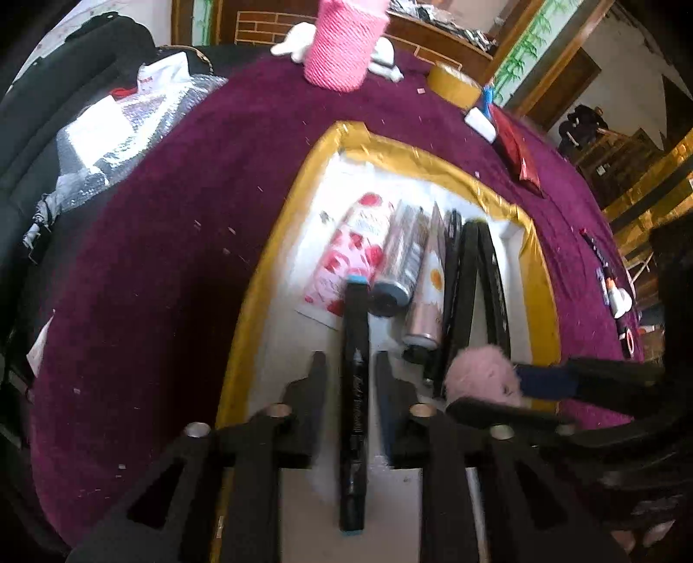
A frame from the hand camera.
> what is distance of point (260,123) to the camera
0.200m
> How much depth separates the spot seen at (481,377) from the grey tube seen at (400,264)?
0.059m
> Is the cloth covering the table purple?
Yes, it's purple.
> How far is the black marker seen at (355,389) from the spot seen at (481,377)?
0.059m
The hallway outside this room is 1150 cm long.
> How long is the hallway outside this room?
The hallway outside this room is 1150 cm long.
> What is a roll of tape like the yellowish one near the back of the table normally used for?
Sticking or sealing things
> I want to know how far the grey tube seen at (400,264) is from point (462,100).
0.414m
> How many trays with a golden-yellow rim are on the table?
There is one tray with a golden-yellow rim.
